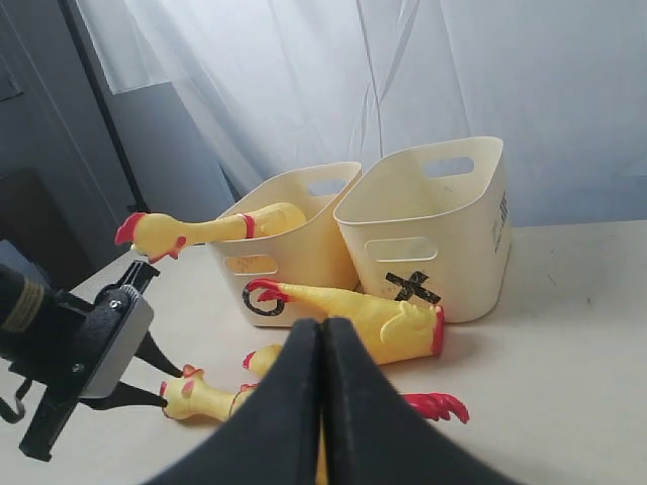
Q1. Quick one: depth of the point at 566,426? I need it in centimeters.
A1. around 40.5 centimeters

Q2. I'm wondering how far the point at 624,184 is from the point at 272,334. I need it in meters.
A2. around 0.560 meters

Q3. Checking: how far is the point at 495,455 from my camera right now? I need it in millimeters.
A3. around 401 millimeters

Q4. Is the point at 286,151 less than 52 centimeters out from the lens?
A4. no

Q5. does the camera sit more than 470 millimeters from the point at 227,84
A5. yes

